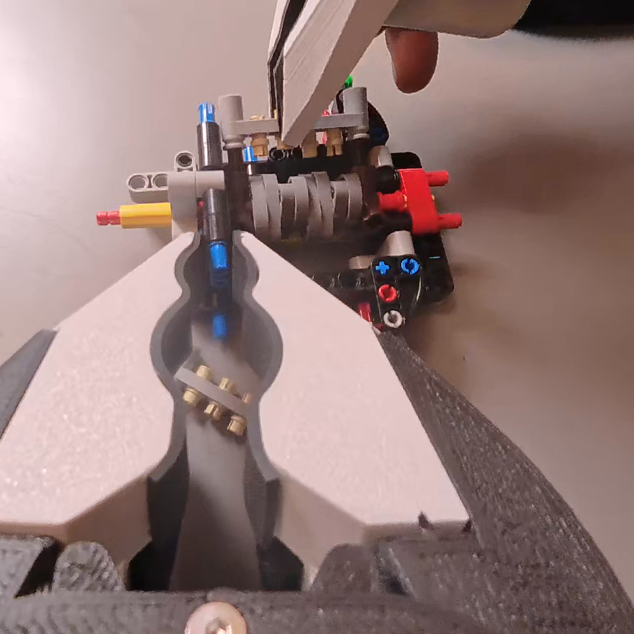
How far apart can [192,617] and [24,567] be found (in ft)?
0.070

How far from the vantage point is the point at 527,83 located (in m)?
0.233

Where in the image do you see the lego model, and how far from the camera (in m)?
(310, 202), 0.155 m

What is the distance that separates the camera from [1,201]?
0.533ft

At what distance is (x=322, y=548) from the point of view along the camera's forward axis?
73 mm

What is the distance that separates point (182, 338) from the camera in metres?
0.103

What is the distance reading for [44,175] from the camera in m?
0.170

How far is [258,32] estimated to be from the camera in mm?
214

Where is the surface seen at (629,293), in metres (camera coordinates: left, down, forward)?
(-0.105, -0.010, 0.205)

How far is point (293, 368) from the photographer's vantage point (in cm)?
8.9

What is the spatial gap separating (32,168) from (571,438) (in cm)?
20.2

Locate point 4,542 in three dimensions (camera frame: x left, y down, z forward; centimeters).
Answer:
(3.8, 2.7, 5.8)

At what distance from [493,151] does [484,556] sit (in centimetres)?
18.2

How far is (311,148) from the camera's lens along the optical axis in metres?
0.161
